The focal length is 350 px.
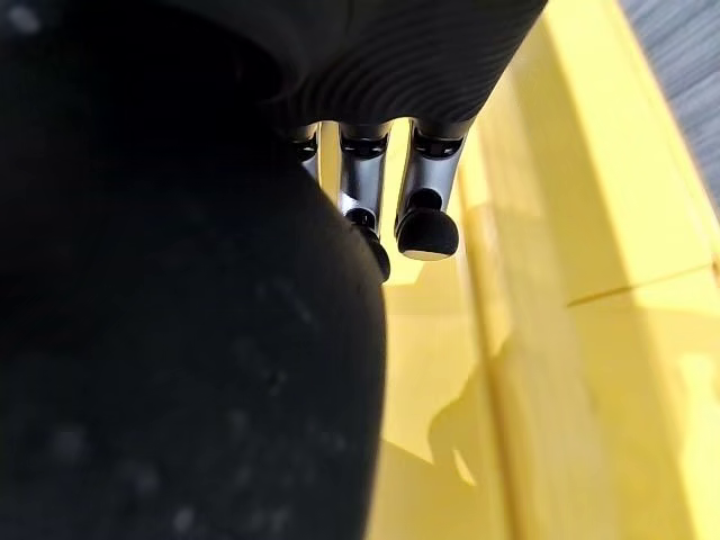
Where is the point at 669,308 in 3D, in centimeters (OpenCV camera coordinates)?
(37.6, 2.5, 40.8)

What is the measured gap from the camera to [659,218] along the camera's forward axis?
16.89 inches

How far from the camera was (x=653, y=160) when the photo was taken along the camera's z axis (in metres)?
0.444

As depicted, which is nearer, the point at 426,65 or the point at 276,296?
the point at 276,296

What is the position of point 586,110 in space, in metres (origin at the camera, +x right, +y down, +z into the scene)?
(0.363, -0.263, 0.530)

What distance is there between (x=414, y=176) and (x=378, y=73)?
0.054 metres

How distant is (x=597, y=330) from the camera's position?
47.2 centimetres

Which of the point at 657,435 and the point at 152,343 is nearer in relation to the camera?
the point at 152,343

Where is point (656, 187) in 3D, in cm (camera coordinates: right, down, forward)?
(38.6, -12.3, 43.7)

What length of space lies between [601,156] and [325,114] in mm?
575

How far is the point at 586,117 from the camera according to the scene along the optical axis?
1.733 feet

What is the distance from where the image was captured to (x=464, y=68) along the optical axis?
73 mm

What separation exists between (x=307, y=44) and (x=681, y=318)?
51.9cm

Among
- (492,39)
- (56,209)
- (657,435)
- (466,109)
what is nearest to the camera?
(56,209)

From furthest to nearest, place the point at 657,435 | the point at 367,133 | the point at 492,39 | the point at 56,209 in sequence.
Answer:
the point at 657,435 → the point at 367,133 → the point at 492,39 → the point at 56,209

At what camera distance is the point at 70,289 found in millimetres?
36

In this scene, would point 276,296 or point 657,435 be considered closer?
point 276,296

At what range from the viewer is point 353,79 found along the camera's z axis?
2.80 inches

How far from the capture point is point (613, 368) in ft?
1.473

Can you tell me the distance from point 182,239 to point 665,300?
21.30 inches

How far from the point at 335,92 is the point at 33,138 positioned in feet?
0.180

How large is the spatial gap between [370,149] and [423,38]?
6.1 cm

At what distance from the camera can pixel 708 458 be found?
0.357 metres
